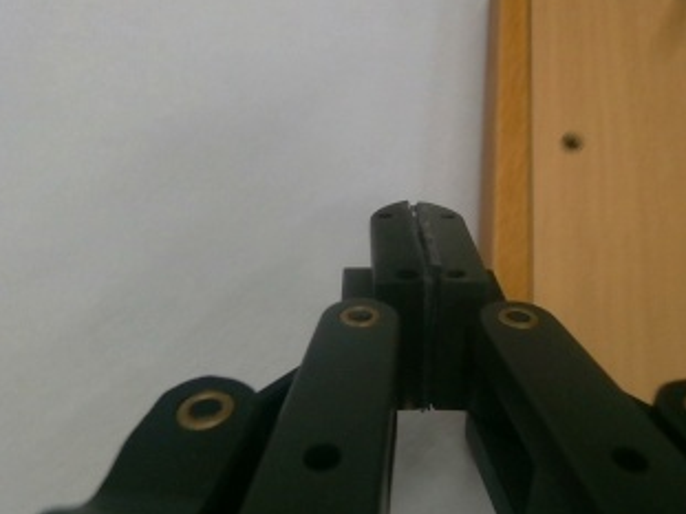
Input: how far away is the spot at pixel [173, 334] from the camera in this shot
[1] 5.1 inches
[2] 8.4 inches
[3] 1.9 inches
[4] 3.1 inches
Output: 1
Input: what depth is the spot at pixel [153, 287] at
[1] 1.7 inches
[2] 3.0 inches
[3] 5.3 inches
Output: 3
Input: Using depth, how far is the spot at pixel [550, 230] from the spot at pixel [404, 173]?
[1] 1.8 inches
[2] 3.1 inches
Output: 1
